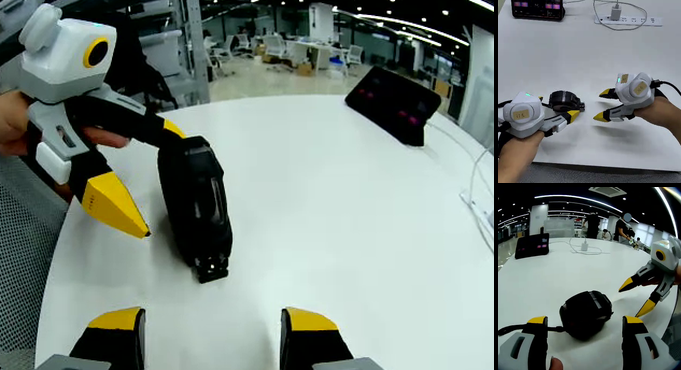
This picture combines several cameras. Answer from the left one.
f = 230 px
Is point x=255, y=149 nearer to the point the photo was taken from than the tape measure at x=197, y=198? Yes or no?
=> No
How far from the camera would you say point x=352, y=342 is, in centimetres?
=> 12.4cm
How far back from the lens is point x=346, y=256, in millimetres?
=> 183mm
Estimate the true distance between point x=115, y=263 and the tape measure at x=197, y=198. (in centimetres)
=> 10.4cm
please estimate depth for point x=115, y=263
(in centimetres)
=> 17.4cm
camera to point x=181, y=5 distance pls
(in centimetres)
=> 116.0cm
